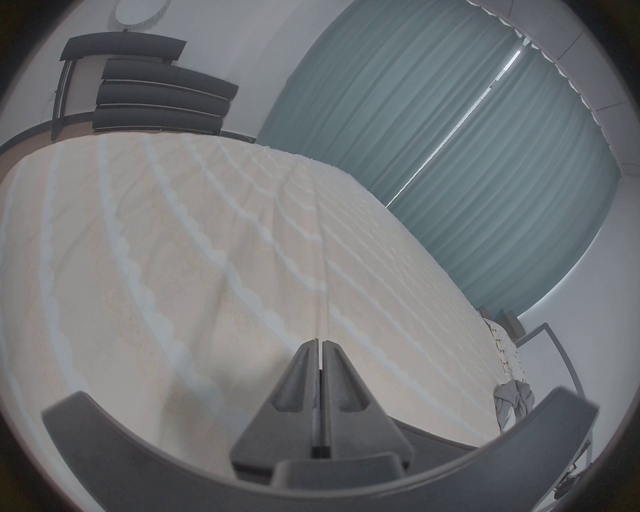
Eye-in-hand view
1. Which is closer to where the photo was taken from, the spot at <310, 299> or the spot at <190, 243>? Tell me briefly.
It's the spot at <190, 243>.
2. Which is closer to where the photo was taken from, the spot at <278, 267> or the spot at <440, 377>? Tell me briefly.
It's the spot at <278, 267>.
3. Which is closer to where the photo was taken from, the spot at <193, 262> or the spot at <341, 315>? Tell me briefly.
It's the spot at <193, 262>.
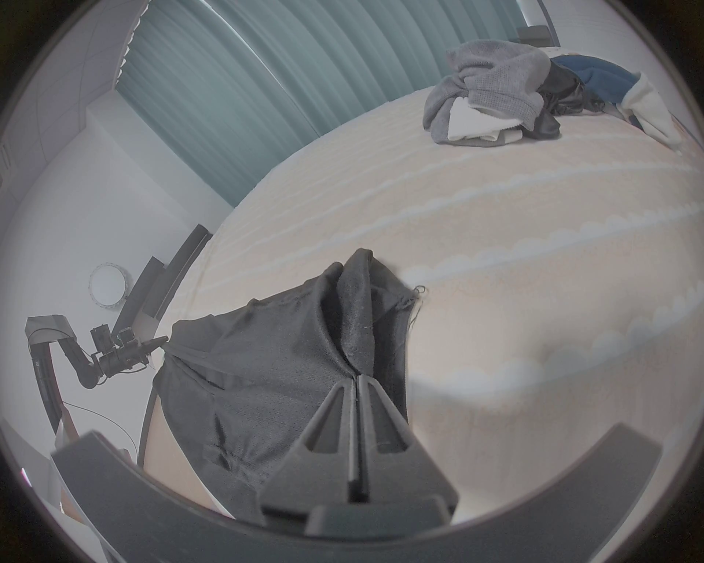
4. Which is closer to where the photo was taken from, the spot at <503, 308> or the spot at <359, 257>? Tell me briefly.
It's the spot at <503, 308>.
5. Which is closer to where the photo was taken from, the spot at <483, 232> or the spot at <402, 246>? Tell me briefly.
It's the spot at <483, 232>.
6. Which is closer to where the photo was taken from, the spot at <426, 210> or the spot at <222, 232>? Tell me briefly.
It's the spot at <426, 210>.
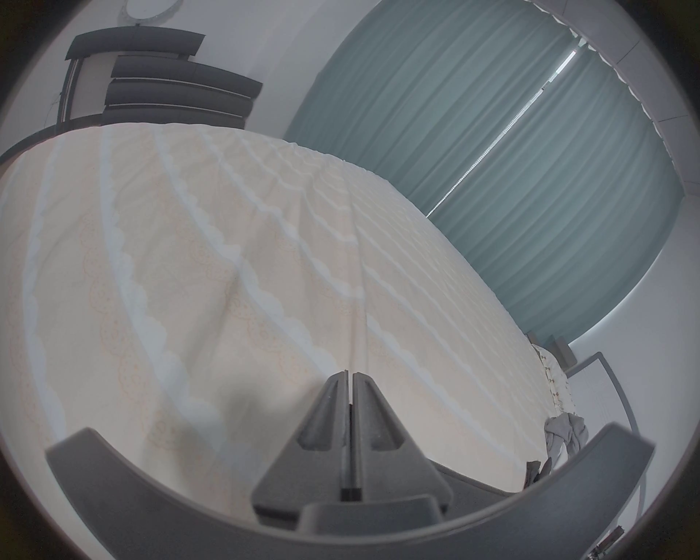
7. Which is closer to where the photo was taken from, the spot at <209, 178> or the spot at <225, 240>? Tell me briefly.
It's the spot at <225, 240>.
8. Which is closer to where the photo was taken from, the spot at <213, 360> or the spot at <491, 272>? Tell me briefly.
It's the spot at <213, 360>.
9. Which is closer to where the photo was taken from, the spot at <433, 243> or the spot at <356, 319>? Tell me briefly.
It's the spot at <356, 319>.
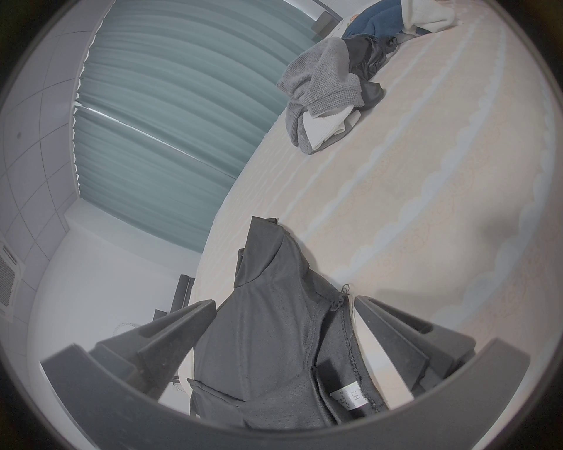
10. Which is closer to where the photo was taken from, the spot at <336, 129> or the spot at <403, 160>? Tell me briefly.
It's the spot at <403, 160>.
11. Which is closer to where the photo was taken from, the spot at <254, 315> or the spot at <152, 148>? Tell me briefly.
It's the spot at <254, 315>.
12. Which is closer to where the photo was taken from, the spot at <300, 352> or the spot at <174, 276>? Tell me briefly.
It's the spot at <300, 352>.
